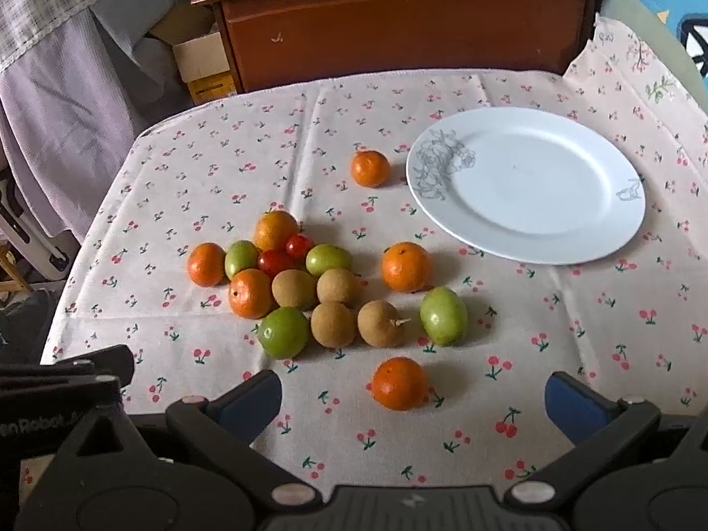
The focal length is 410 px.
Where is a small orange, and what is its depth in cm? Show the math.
Location: (370, 168)
Opposite edges: (350, 169), (389, 169)
Apparent size = 389 - 350 = 39 px
Real size ≈ 3.2 cm
Distance from the camera = focal length × real size / apparent size = 410 × 3.2 / 39 = 33.6 cm
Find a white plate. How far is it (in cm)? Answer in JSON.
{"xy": [528, 186], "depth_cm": 32.1}
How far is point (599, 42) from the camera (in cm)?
37.8
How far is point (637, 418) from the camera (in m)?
0.075
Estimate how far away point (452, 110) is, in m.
0.399
